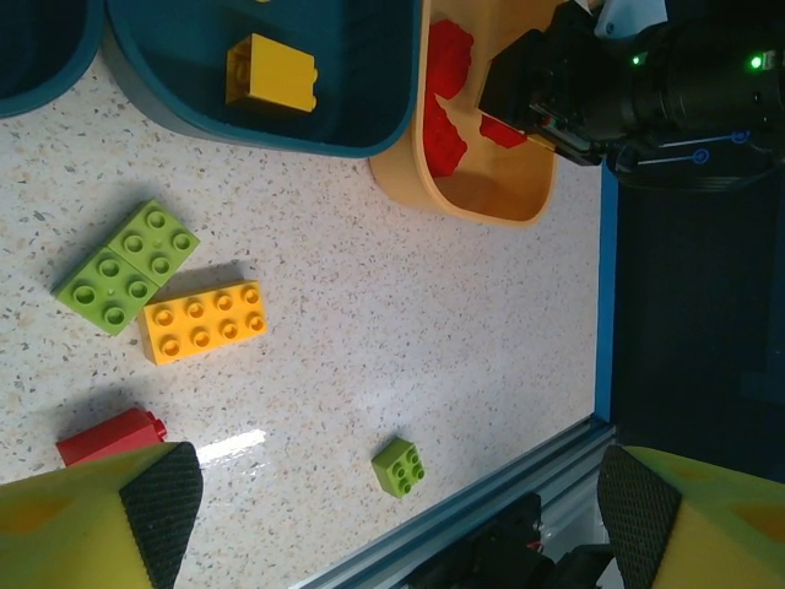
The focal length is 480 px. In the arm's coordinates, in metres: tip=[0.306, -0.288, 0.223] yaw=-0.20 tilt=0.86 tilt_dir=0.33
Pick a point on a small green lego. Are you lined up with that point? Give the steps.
Small green lego: pixel (401, 466)
Going straight down, the gripper lands at: (113, 336)
Offset right in the image ≈ 0.184 m
Offset up in the image ≈ -0.119 m
Image right, in the arm's axes = (cos(yaw), sin(yaw)) = (cos(-0.20), sin(-0.20)) = (0.980, -0.199)
Image up, in the arm's axes = (-sin(yaw), cos(yaw)) = (0.199, 0.980)
Move = offset right × image right + offset up × image up = 0.184 × (0.980, -0.199) + (-0.119) × (0.199, 0.980) = (0.157, -0.153) m
Goal = tip + move = (0.306, -0.288) + (0.157, -0.153) = (0.463, -0.441) m
Length of the move = √(0.157² + (-0.153)²) = 0.219 m
Lined up (within 0.02 m)? 0.219 ≥ 0.02, so no
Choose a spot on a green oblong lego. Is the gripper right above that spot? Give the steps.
Green oblong lego: pixel (125, 268)
Going straight down, the gripper lands at: (113, 336)
Offset right in the image ≈ 0.002 m
Offset up in the image ≈ 0.035 m
Image right, in the arm's axes = (cos(yaw), sin(yaw)) = (cos(-0.20), sin(-0.20)) = (0.980, -0.199)
Image up, in the arm's axes = (-sin(yaw), cos(yaw)) = (0.199, 0.980)
Move = offset right × image right + offset up × image up = 0.002 × (0.980, -0.199) + 0.035 × (0.199, 0.980) = (0.009, 0.034) m
Goal = tip + move = (0.306, -0.288) + (0.009, 0.034) = (0.315, -0.254) m
Length of the move = √(0.009² + 0.034²) = 0.035 m
Lined up (within 0.02 m)? 0.035 ≥ 0.02, so no
